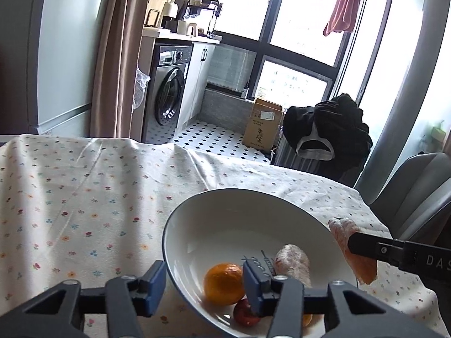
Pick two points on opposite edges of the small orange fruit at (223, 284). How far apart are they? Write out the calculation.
True size ≈ 3.6 cm
Edges: (220, 263), (226, 305)
Size in the image = √((226 − 220)² + (305 − 263)²) = 42 px
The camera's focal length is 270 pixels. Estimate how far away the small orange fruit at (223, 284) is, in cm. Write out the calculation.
Depth = focal length × true size / size in the image = 270 × 3.6 / 42 = 23.1 cm
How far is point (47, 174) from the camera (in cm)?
32.6
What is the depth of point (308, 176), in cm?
51.2
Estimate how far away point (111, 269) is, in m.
0.23
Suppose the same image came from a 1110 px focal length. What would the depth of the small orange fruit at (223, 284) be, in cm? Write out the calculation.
Depth = focal length × true size / size in the image = 1110 × 3.6 / 42 = 95.1 cm
